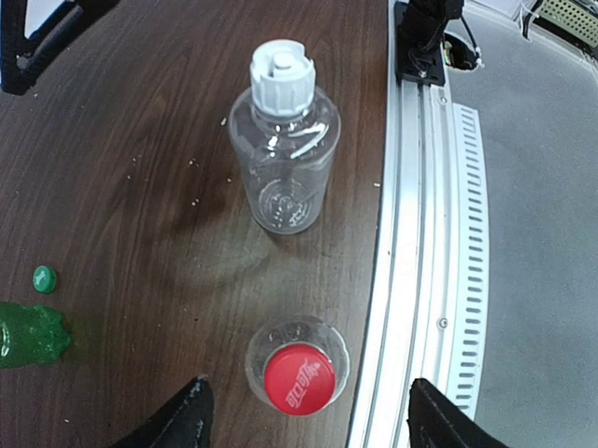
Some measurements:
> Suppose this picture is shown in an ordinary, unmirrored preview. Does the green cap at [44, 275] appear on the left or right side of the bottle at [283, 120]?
left
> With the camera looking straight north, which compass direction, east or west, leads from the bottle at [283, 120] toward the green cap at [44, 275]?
west
